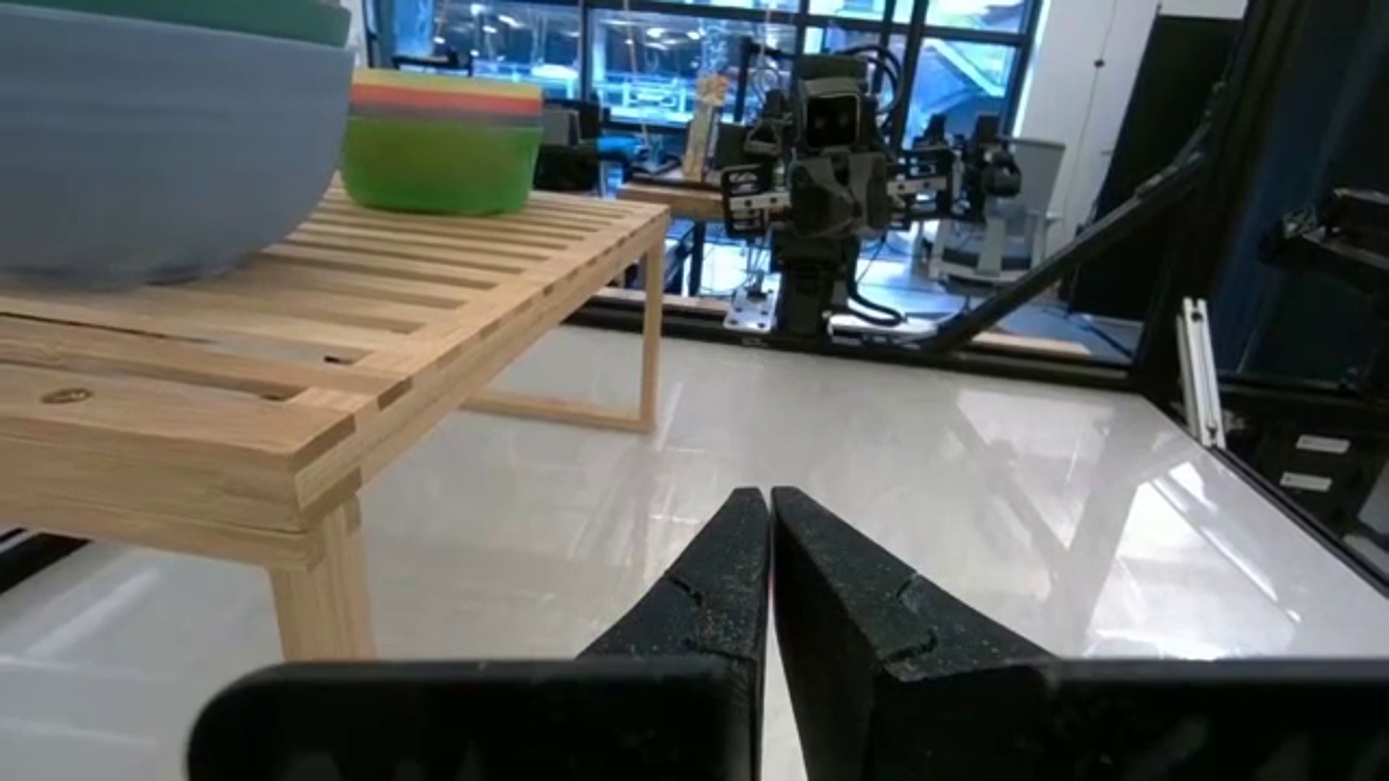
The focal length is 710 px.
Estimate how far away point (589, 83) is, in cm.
448.3
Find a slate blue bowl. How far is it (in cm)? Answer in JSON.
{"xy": [170, 122], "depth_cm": 18.7}
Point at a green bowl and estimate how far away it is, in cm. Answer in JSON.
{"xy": [437, 165], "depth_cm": 36.7}
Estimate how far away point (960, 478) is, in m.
0.554
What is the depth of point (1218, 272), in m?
0.711
